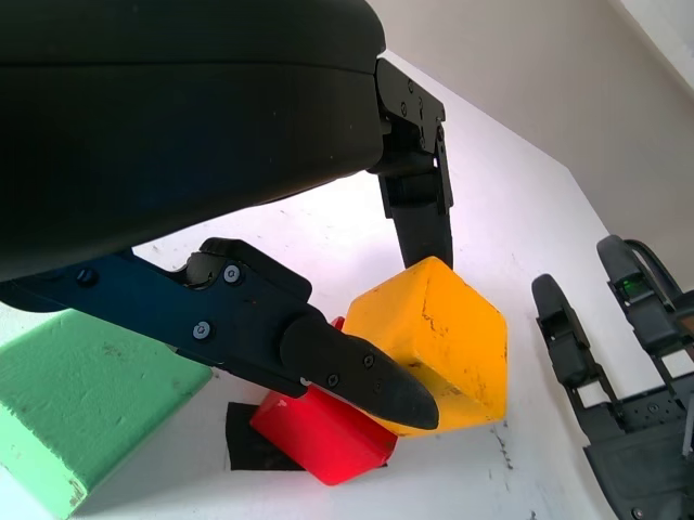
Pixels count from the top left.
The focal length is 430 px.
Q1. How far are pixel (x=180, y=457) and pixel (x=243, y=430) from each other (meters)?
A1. My estimate is 0.027 m.

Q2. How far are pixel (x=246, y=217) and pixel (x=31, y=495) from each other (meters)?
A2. My estimate is 0.163 m.

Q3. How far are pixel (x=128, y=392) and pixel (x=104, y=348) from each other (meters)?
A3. My estimate is 0.014 m.

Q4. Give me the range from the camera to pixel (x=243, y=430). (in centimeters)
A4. The camera is 18.0 cm from pixel (x=243, y=430).

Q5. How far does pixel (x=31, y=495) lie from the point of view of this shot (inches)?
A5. Pixel (x=31, y=495) sits about 5.1 in away.

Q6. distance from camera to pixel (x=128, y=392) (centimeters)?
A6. The depth is 11.7 cm.

